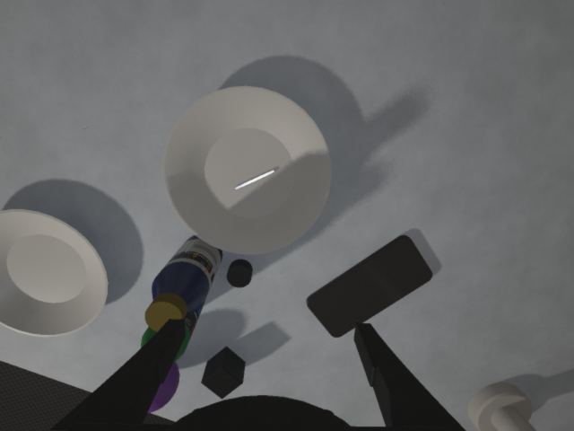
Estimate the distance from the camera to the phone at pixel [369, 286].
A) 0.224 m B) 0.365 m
B)

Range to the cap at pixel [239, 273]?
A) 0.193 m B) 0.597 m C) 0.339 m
C)

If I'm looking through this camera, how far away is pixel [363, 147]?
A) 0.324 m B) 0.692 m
A)

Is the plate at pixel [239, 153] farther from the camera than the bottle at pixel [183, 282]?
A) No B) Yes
B)

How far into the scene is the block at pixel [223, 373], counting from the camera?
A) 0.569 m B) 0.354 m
B)

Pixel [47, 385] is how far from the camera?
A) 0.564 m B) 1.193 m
B)

